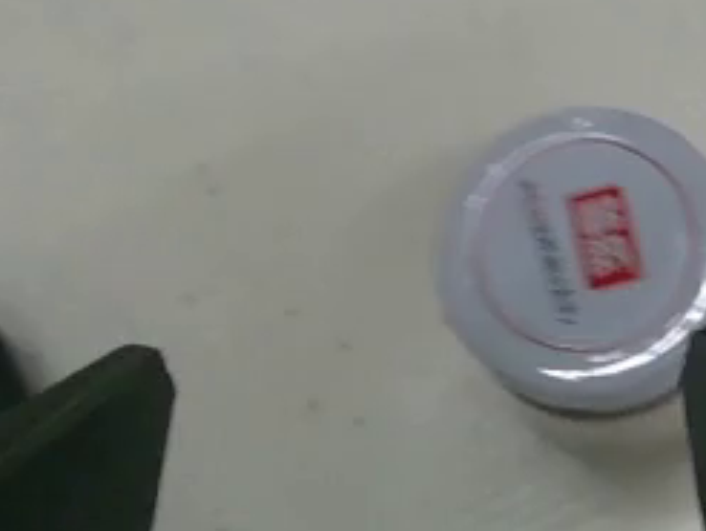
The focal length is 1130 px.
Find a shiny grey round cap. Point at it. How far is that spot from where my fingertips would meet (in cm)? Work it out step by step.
Where the fingertips would meet: pixel (423, 366), depth ~ 14.9 cm
Shiny grey round cap: pixel (586, 259), depth ~ 22.6 cm
Ahead = object depth - fingertip depth = 22.6 - 14.9 = 7.7 cm
Right of the fingertips ~ 3.0 cm
Down from the fingertips ~ -1.1 cm
Distance = sqrt(ahead**2 + right**2 + down**2) = sqrt(7.7**2 + 3.0**2 + (-1.1)**2) = 8.3 cm
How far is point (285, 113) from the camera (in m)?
0.36
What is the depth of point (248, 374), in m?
0.34
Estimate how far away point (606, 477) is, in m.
0.30
